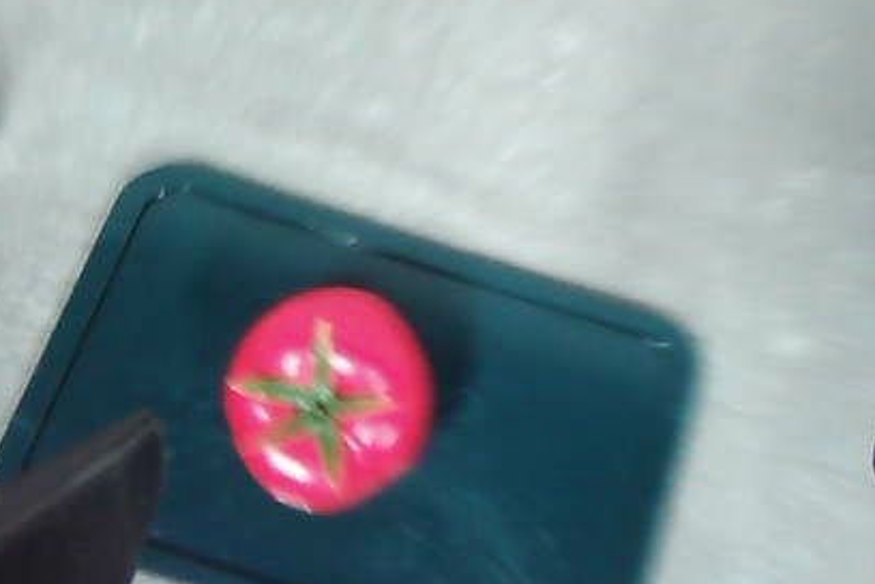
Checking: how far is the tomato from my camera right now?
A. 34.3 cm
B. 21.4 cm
A. 34.3 cm
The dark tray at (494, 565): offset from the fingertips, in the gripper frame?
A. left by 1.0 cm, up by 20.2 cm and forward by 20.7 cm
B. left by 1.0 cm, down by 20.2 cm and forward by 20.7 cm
B. left by 1.0 cm, down by 20.2 cm and forward by 20.7 cm
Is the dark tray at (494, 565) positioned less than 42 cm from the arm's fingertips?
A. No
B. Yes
B. Yes
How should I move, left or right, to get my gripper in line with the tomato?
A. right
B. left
B. left
